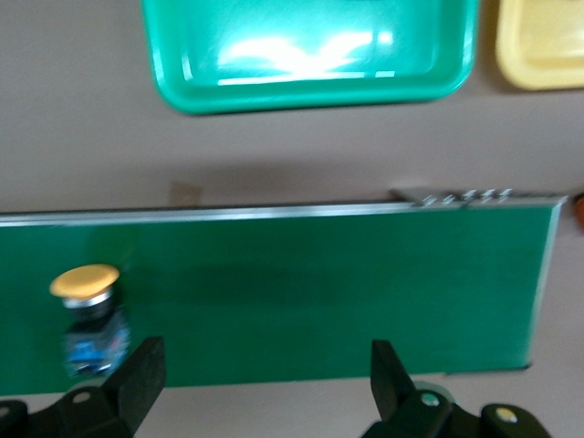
Before approaching the yellow tray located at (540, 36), the arm must first move 0.219 meters to the right and 0.198 meters up.
Along the gripper's pointing direction, the yellow tray lies ahead of the fingertips by 0.152 meters.
